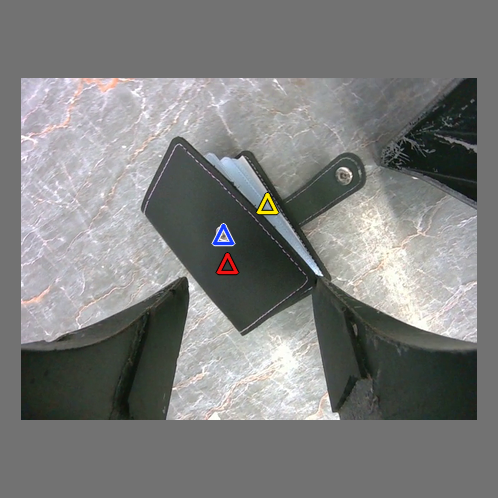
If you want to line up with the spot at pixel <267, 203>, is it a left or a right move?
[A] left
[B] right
[B] right
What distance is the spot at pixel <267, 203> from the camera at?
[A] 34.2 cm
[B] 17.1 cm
[B] 17.1 cm
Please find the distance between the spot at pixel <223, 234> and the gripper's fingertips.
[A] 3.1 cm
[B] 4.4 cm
[A] 3.1 cm
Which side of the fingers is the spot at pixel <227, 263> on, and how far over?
1.2 cm to the left
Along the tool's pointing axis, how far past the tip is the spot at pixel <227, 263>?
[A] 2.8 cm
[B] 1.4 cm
[B] 1.4 cm
